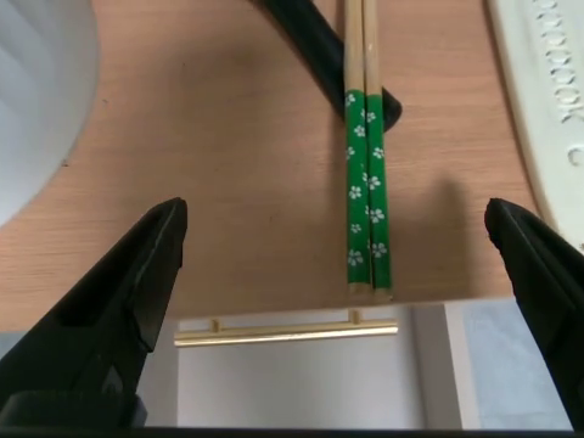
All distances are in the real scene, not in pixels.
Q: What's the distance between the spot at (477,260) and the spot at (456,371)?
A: 30.9cm.
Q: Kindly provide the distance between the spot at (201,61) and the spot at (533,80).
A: 16.2cm.
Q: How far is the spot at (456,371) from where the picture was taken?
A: 42.4cm.
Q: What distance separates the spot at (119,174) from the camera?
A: 18.3cm.
